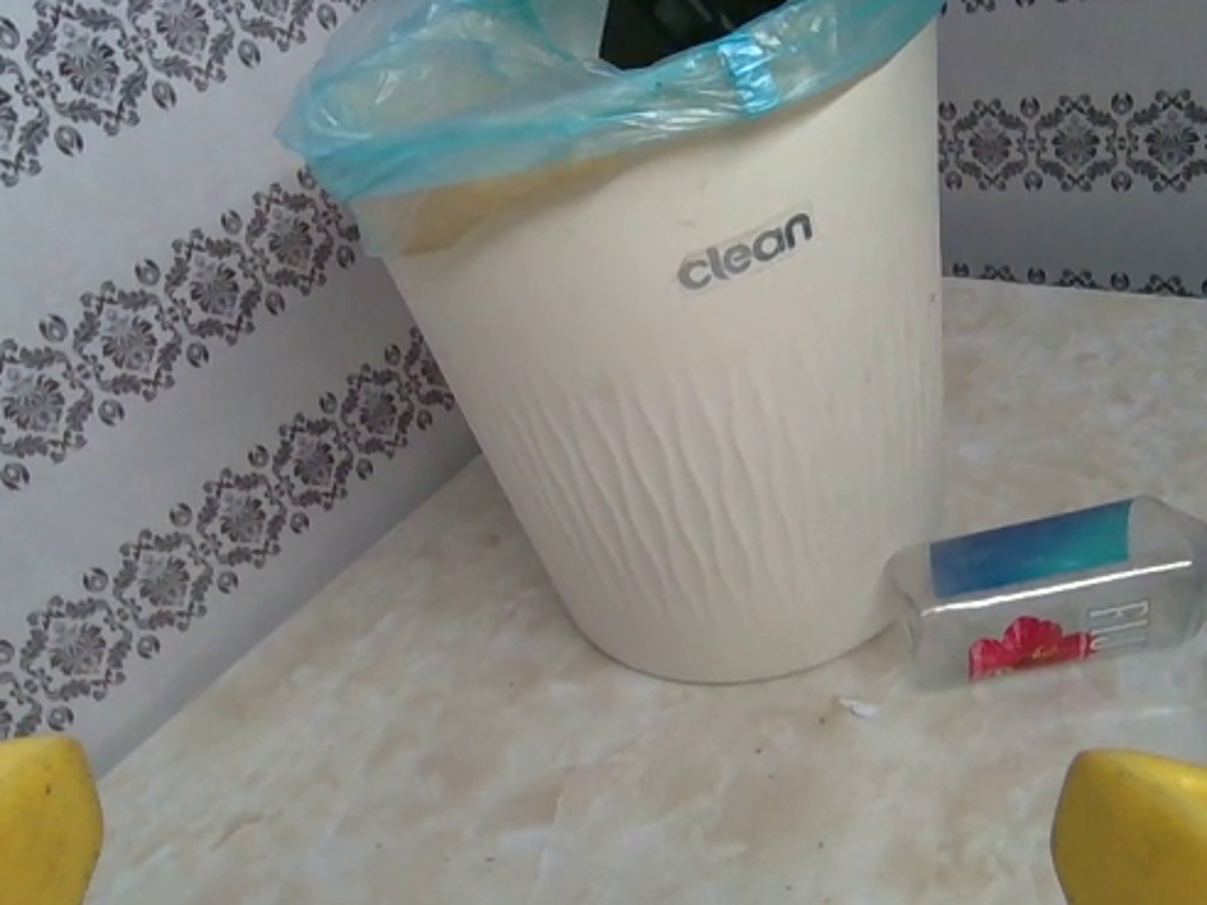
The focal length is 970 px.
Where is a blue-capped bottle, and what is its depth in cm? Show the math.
Pixel: (1075, 582)
Edges: (1089, 509), (1118, 653)
Span in the image = √((1118 - 1089)² + (653 - 509)²) = 147 px
Physical span ≈ 6.2 cm
Distance from the camera = focal length · physical span / span in the image = 970 · 6.2 / 147 = 40.9 cm
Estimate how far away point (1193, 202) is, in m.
0.642
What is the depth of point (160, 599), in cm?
58.0
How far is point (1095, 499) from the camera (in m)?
0.500
